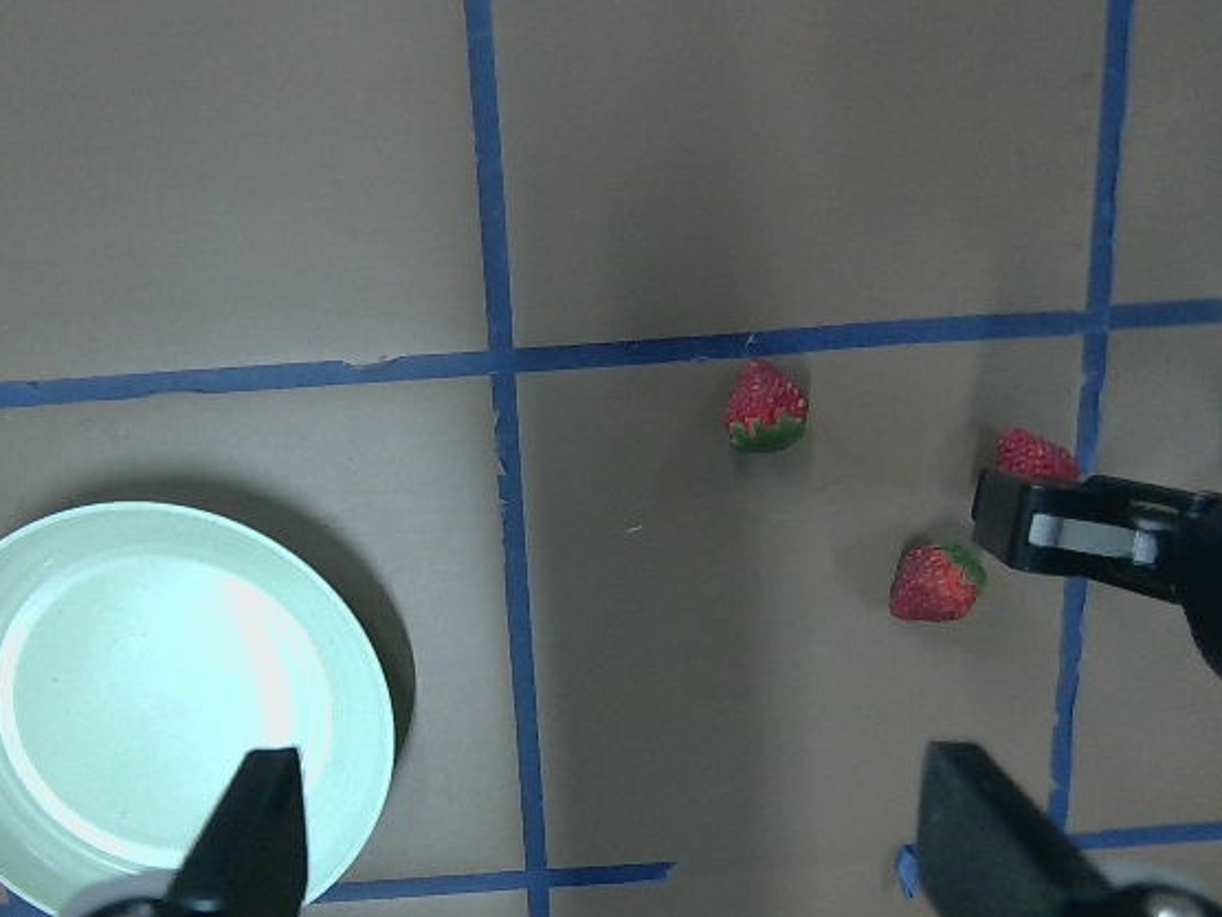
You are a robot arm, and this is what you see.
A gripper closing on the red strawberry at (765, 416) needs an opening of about 0.029 meters.
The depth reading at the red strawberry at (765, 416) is 0.386 meters.
